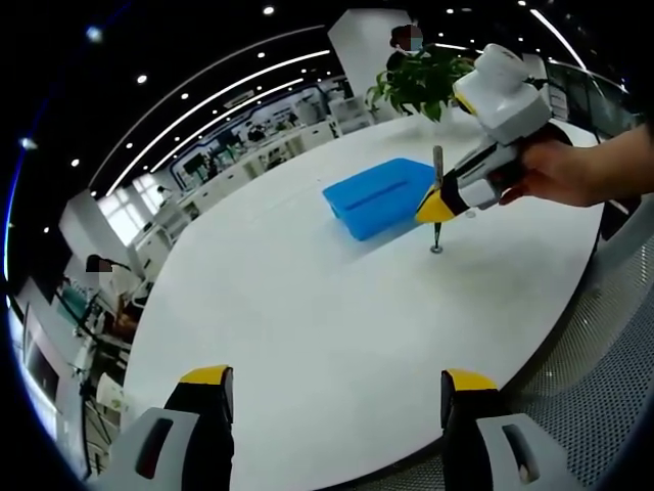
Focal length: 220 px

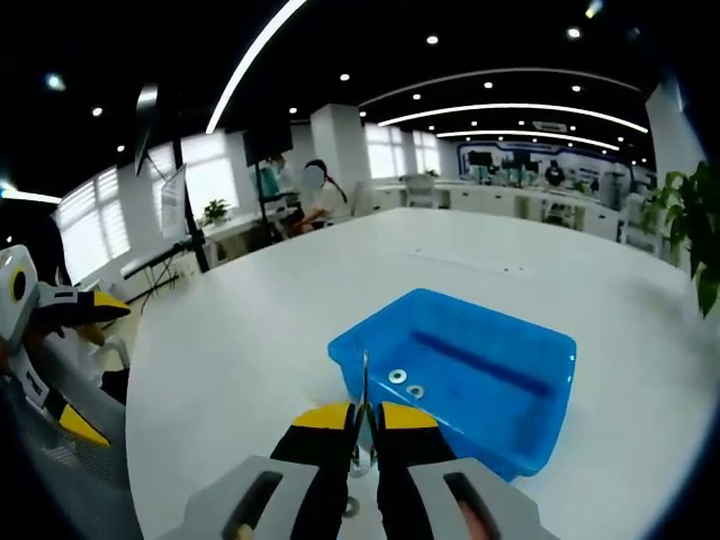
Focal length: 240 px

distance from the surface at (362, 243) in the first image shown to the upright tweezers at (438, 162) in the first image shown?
About 0.155m, straight-line.

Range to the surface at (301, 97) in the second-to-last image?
About 4.142m.

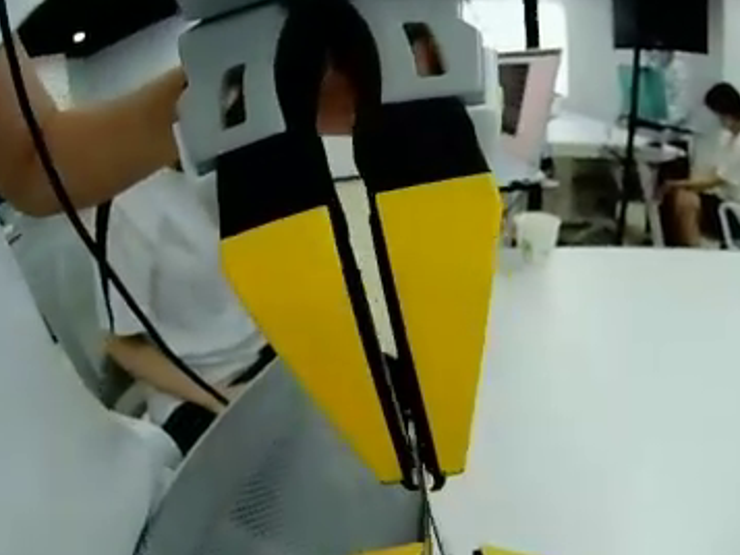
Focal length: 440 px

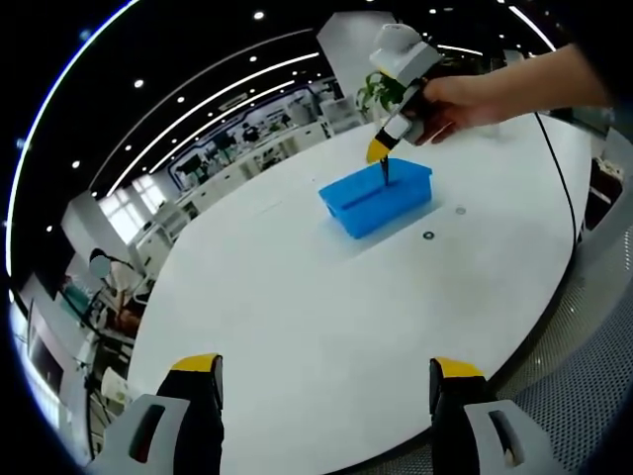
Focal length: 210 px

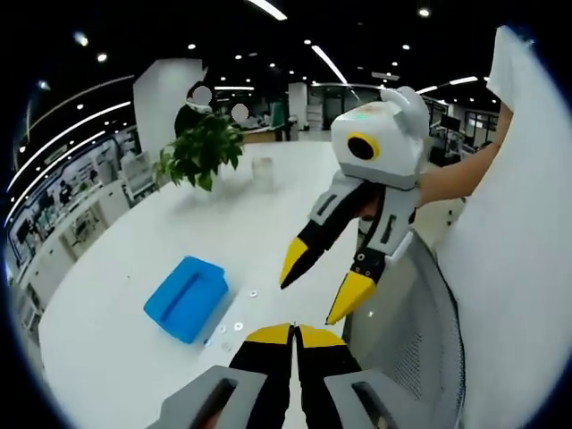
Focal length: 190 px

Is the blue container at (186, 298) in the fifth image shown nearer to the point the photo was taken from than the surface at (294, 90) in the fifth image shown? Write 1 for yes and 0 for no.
1

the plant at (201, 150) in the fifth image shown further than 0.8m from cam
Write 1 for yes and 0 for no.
0

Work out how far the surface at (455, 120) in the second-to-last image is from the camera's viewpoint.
That's 0.172m.

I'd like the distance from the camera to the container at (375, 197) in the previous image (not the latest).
Roughly 0.272m from the viewpoint.

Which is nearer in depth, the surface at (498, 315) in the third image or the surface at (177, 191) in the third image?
The surface at (498, 315) in the third image is nearer.

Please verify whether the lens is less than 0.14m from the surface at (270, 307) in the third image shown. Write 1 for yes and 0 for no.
1

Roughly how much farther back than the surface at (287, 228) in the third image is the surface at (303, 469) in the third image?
About 0.188m.

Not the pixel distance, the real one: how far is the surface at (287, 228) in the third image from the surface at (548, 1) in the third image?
Straight line: 4.792m.

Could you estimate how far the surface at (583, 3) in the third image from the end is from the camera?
I'd say 3.447m.

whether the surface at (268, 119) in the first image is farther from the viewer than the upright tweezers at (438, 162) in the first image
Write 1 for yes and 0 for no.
1

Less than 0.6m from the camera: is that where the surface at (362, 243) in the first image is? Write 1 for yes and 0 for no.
1

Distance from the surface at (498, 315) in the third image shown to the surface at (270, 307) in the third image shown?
Approximately 0.514m.

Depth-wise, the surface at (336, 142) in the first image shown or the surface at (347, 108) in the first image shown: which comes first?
The surface at (336, 142) in the first image shown sits closer.

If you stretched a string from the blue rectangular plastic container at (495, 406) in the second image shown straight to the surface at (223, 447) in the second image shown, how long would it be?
My estimate is 0.224m.

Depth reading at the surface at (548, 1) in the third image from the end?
Close to 3.542m.

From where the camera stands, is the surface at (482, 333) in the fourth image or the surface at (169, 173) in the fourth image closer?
Looks like the surface at (482, 333) in the fourth image.

